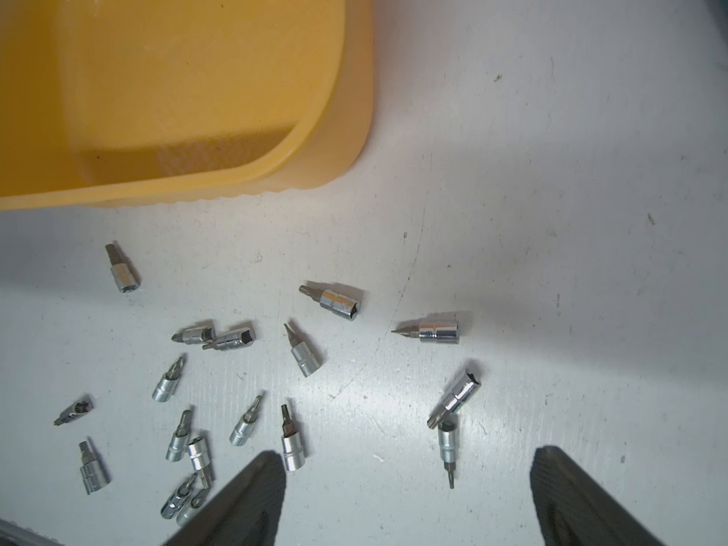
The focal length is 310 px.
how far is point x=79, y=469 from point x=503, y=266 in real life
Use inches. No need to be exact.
13 inches.
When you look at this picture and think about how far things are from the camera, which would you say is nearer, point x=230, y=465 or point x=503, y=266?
Point x=503, y=266.
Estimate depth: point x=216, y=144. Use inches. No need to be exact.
8 inches.
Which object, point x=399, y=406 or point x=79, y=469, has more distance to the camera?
Point x=79, y=469.
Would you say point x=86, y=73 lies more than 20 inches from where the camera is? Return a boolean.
False
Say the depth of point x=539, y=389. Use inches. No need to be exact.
6 inches.
